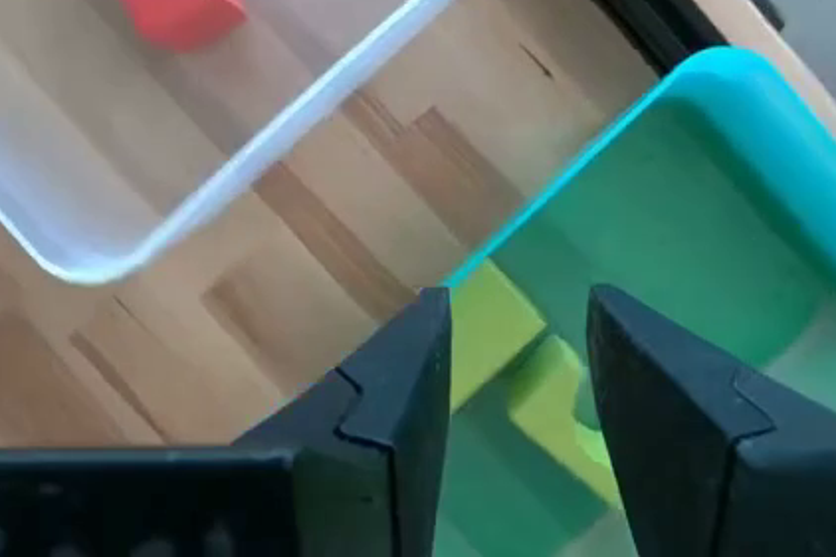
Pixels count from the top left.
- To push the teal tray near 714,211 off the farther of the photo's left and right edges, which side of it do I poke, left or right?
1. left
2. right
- 2. right
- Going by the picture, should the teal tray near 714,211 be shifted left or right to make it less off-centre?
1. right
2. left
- 2. left
